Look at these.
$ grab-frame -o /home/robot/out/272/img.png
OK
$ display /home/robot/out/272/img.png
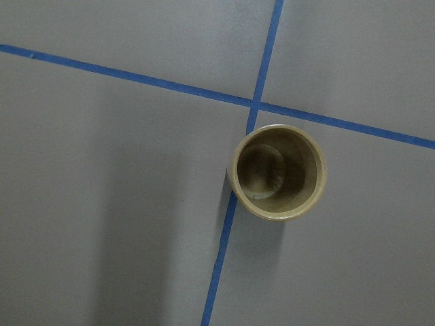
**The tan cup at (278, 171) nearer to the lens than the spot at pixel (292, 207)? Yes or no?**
no

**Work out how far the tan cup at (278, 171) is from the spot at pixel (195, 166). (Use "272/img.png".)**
10.2 centimetres

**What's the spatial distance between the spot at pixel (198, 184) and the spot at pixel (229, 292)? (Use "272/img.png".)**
13.9 centimetres

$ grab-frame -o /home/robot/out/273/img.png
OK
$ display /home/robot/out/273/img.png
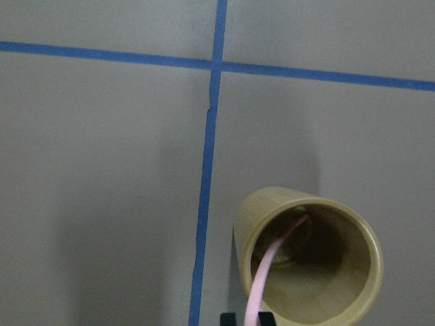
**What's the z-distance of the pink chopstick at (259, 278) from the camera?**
19.3 centimetres

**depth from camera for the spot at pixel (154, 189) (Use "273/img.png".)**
30.9 centimetres

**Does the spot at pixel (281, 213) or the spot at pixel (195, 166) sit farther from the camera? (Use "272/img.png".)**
the spot at pixel (195, 166)

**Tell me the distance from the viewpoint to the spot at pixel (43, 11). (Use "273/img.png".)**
31.1 centimetres

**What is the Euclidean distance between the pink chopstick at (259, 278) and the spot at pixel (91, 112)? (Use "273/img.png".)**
22.4 centimetres

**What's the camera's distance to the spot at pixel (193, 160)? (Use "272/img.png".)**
39.1 centimetres

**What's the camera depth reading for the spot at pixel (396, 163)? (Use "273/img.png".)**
31.9 centimetres

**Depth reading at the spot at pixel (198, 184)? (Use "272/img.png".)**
39.1 centimetres

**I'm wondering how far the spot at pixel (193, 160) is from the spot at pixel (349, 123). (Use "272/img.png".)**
19.8 centimetres

